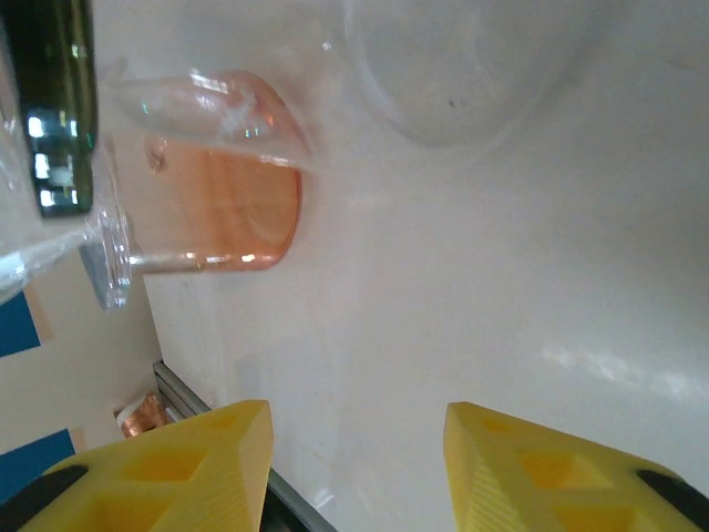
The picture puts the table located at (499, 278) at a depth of six inches.
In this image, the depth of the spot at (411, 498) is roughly eight inches.
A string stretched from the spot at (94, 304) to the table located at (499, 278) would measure twenty-four inches.
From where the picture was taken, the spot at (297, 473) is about thirteen inches away.
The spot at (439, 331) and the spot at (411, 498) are four inches apart.
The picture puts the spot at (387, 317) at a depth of eight inches.
